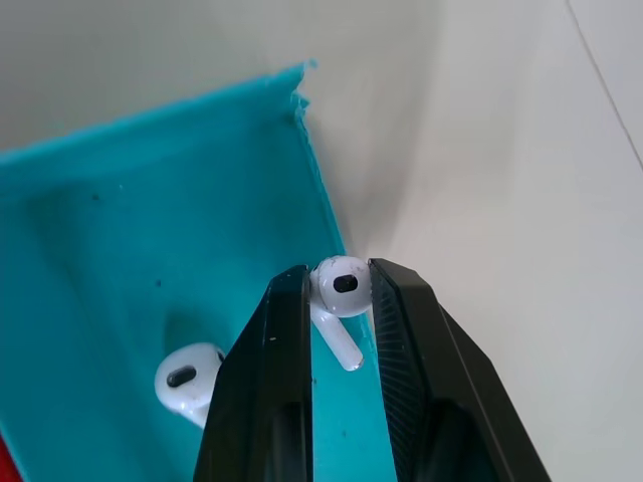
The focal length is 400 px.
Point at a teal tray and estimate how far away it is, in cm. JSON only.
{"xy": [173, 246], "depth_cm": 12.6}
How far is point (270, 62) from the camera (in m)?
0.121
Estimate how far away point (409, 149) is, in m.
0.132
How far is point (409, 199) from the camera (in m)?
0.133
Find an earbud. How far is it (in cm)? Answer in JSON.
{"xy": [186, 376], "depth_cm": 11.2}
